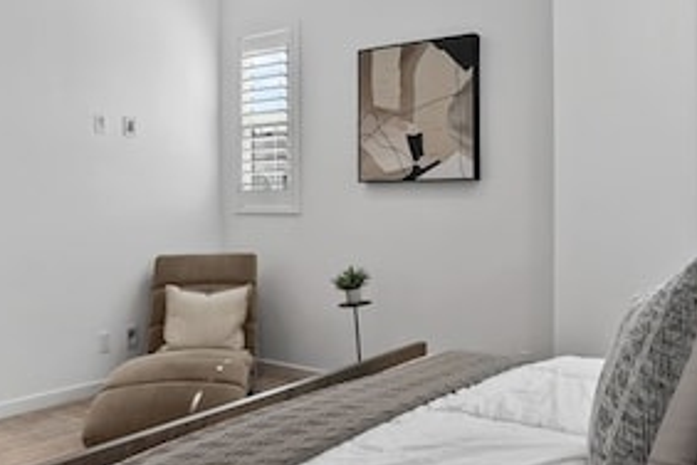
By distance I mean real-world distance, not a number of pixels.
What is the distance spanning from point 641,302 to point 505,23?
9.08 ft

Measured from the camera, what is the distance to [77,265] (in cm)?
456

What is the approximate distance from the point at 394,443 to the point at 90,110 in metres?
3.65

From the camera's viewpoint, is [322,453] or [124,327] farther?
[124,327]

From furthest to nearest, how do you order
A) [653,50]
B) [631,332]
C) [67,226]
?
1. [67,226]
2. [653,50]
3. [631,332]

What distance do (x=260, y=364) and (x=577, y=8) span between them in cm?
304

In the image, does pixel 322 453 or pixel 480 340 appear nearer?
pixel 322 453

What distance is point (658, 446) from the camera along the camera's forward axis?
113 cm

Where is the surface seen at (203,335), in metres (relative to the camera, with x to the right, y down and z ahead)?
(-0.82, 0.59, 4.37)

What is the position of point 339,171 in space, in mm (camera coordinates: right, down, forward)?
(-43, -382, 4619)

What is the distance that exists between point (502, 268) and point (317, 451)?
2.56 meters

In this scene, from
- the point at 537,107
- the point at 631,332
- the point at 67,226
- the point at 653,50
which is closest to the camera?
the point at 631,332

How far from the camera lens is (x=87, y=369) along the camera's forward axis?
462 cm

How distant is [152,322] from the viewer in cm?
464

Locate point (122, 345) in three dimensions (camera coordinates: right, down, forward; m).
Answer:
(-1.41, 0.71, 4.82)

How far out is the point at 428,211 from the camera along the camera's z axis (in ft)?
13.8

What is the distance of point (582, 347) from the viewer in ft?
10.6

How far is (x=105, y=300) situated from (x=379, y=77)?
85.6 inches

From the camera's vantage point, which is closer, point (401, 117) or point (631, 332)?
point (631, 332)

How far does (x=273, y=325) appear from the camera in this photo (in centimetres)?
502

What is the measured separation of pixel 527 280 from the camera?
383 cm

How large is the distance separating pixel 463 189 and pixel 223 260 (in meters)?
1.64

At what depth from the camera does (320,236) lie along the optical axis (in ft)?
15.5
